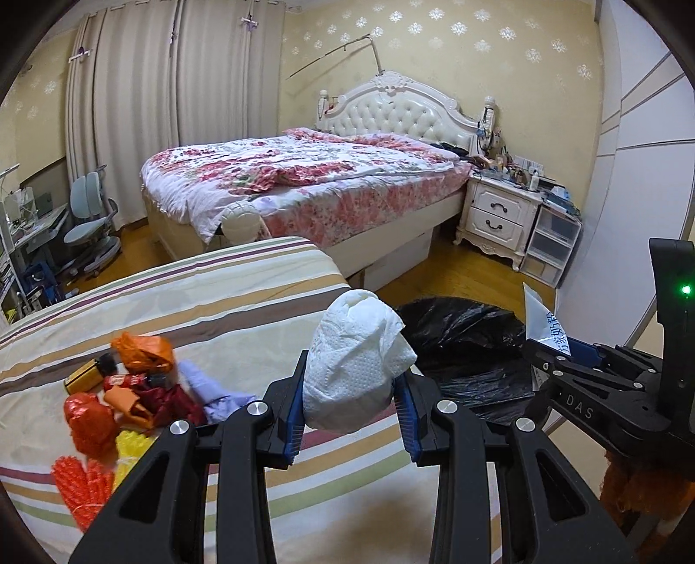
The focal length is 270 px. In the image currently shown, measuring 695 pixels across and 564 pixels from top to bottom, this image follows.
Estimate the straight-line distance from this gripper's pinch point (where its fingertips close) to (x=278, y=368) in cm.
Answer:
11.1

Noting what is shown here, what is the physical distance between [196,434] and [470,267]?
178.4cm

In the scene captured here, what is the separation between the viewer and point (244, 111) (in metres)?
2.324

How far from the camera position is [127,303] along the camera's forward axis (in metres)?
0.265

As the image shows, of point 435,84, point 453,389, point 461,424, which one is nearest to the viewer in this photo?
point 461,424

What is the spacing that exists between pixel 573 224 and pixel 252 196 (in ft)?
6.036

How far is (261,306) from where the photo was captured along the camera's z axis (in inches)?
11.05

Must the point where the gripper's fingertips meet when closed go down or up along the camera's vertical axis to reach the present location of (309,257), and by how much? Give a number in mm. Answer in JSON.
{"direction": "up", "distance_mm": 84}

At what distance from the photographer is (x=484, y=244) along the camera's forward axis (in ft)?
5.645

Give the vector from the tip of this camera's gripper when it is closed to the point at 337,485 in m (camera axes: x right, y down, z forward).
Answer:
(-0.008, 0.092, 0.010)

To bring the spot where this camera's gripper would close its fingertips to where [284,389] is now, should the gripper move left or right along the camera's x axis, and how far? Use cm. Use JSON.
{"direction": "left", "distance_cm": 2.3}

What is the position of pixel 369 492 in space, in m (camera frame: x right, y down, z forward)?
(0.012, 0.131, 0.138)

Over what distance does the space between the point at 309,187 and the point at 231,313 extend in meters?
0.576

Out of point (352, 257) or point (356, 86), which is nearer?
point (352, 257)

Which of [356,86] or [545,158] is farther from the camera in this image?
[356,86]

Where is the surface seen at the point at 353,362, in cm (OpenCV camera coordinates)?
(0.1, 2.3, 8.6)

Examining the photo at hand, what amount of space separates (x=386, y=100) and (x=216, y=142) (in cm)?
181.2

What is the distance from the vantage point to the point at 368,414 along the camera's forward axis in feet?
0.292

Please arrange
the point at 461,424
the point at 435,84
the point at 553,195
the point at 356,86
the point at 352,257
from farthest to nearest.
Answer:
the point at 356,86 > the point at 435,84 > the point at 553,195 > the point at 352,257 > the point at 461,424

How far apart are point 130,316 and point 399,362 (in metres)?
0.332

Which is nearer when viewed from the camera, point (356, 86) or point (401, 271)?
point (401, 271)

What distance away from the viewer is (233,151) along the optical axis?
58.77 inches

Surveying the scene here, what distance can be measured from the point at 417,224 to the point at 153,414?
4.381 feet

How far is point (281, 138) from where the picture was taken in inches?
83.56

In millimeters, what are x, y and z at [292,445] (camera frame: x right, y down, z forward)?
(-17, 45, 67)

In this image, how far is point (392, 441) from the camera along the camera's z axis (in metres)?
0.171

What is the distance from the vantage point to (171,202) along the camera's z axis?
0.741m
